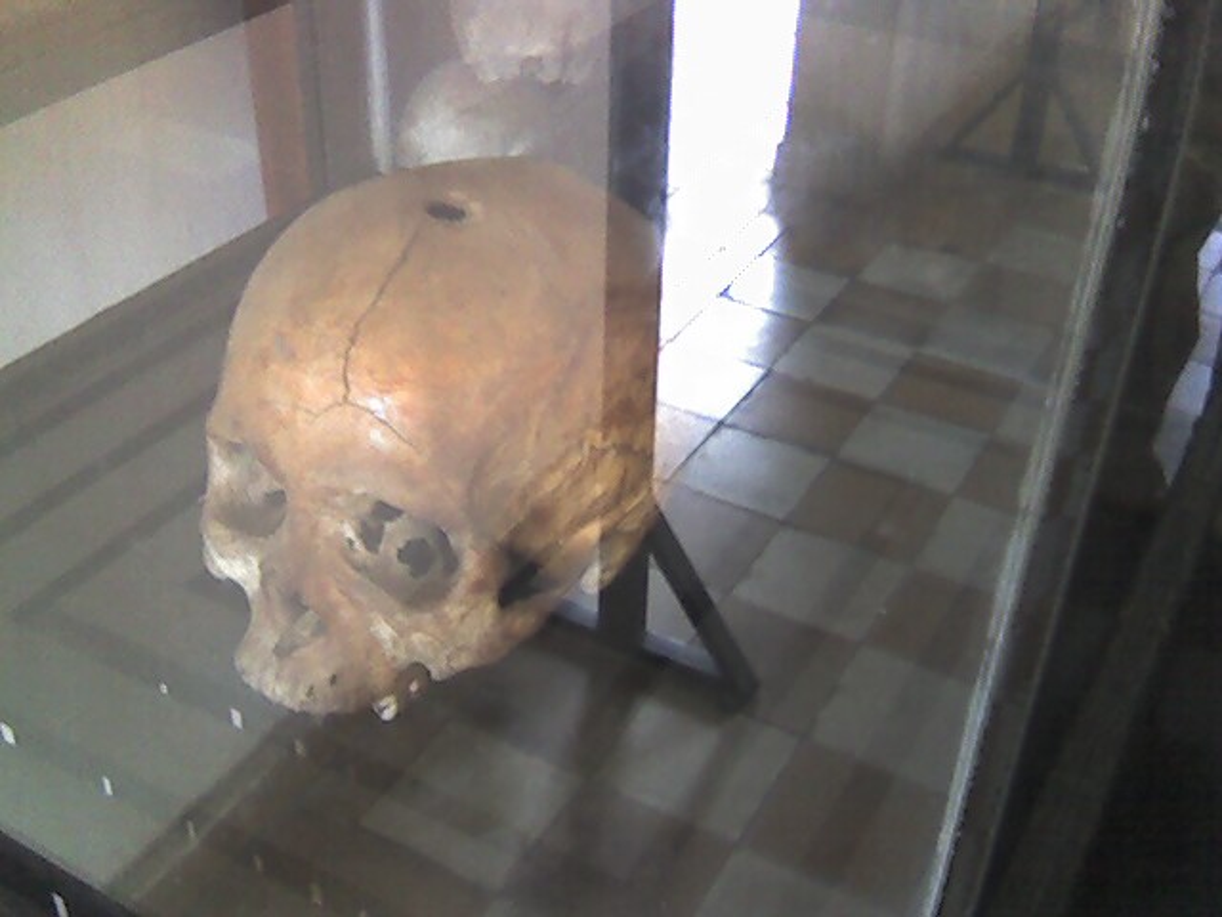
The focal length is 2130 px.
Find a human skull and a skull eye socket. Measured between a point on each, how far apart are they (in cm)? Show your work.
Human skull: pixel (432, 426), depth ≈ 67.9 cm
Skull eye socket: pixel (400, 553), depth ≈ 71.9 cm
Offset in the image plane ≈ 4.4 cm
Depth offset = 71.9 − 67.9 = 4.0 cm
Distance = √(offset in the image plane² + depth offset²) = √(4.4² + 4.0²) = 5.9 cm
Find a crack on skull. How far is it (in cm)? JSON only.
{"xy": [371, 310], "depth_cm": 67.4}
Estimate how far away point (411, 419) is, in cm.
67.6
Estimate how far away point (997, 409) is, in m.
0.608
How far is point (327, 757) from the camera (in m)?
0.793
